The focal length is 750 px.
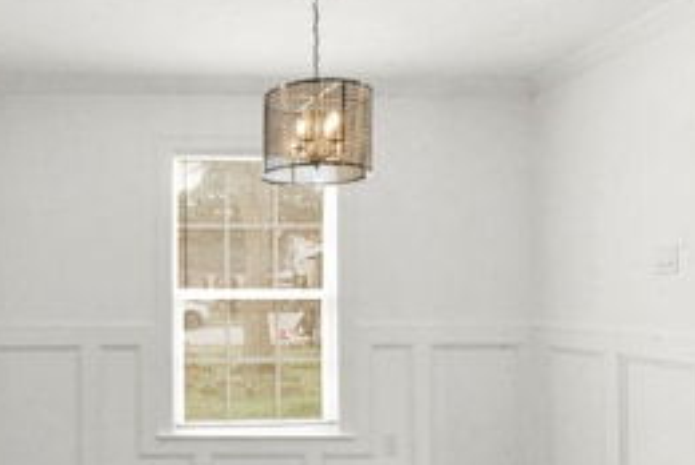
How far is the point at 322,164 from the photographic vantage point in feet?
8.97

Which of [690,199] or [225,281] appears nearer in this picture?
[690,199]

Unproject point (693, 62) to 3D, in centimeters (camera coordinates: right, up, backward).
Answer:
(139, 69, -367)

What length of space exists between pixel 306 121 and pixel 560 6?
1.47 meters

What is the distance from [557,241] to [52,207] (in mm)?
2838

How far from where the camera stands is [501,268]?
4.75 m

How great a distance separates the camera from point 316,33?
340 centimetres

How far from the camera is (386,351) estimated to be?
452 cm

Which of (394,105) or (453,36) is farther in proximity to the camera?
(394,105)

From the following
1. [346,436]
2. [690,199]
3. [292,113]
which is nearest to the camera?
[292,113]

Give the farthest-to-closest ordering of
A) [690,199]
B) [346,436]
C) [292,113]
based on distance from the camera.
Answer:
[346,436], [690,199], [292,113]

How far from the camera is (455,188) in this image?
4.70 meters

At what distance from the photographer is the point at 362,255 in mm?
4525

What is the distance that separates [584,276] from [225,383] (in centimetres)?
201

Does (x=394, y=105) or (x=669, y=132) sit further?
(x=394, y=105)

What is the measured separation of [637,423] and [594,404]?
32 centimetres

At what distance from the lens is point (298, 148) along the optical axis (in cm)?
276

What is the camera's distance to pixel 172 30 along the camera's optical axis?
11.4ft

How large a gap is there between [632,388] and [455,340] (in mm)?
995

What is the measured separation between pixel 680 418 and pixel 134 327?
105 inches

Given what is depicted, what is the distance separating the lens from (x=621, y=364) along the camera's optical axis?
4.00 metres

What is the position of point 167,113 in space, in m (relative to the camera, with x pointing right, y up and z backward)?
(-1.05, 0.68, -4.27)

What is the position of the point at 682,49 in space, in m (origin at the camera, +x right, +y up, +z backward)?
(1.37, 0.76, -3.74)
